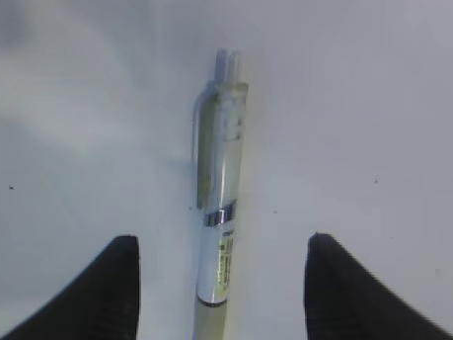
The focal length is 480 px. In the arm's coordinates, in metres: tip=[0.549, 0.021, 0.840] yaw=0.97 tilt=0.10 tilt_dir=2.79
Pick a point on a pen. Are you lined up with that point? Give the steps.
Pen: pixel (218, 228)
Where the gripper would land: (225, 192)
Gap right in the image ≈ -0.003 m
Gap up in the image ≈ -0.014 m
Image right, in the arm's axes = (cos(yaw), sin(yaw)) = (cos(0.97), sin(0.97)) = (0.565, 0.825)
Image up, in the arm's axes = (-sin(yaw), cos(yaw)) = (-0.825, 0.565)
Move = gap right × image right + gap up × image up = -0.003 × (0.565, 0.825) + (-0.014) × (-0.825, 0.565) = (0.010, -0.010) m
Goal = tip + move = (0.549, 0.021) + (0.010, -0.010) = (0.559, 0.011) m
Distance to move = √(0.010² + (-0.010)²) = 0.014 m
Lined up (within 0.02 m)? 0.014 < 0.02, so yes
